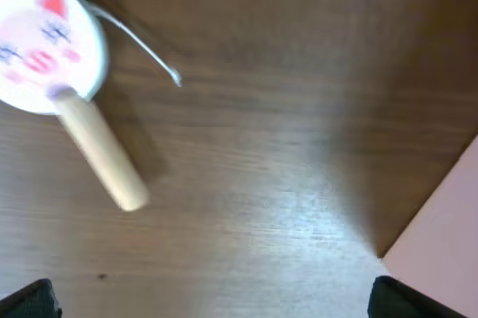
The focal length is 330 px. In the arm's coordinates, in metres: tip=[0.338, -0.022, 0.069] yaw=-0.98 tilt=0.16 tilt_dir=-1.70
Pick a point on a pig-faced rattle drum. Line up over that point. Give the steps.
Pig-faced rattle drum: pixel (29, 43)
Spot straight below the gripper: (196, 162)
Gap right in the image ≈ -0.060 m
Gap up in the image ≈ 0.058 m
Image right, in the arm's axes = (cos(yaw), sin(yaw)) = (cos(-0.98), sin(-0.98)) = (0.557, -0.830)
Image up, in the arm's axes = (-sin(yaw), cos(yaw)) = (0.830, 0.557)
Move = gap right · image right + gap up · image up = -0.060 · (0.557, -0.830) + 0.058 · (0.830, 0.557) = (0.015, 0.082) m
Target = tip + move = (0.338, -0.022) + (0.015, 0.082) = (0.353, 0.060) m
Length of the move = √(0.015² + 0.082²) = 0.083 m
Already lined up (within 0.02 m)? 0.083 ≥ 0.02, so no
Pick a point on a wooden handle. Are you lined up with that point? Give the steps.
Wooden handle: pixel (80, 117)
Spot straight below the gripper: (196, 162)
Gap right in the image ≈ -0.047 m
Gap up in the image ≈ 0.030 m
Image right, in the arm's axes = (cos(yaw), sin(yaw)) = (cos(-0.98), sin(-0.98)) = (0.557, -0.830)
Image up, in the arm's axes = (-sin(yaw), cos(yaw)) = (0.830, 0.557)
Move = gap right · image right + gap up · image up = -0.047 · (0.557, -0.830) + 0.030 · (0.830, 0.557) = (-0.001, 0.056) m
Target = tip + move = (0.338, -0.022) + (-0.001, 0.056) = (0.337, 0.034) m
Length of the move = √((-0.001)² + 0.056²) = 0.056 m
Lined up (within 0.02 m)? 0.056 ≥ 0.02, so no
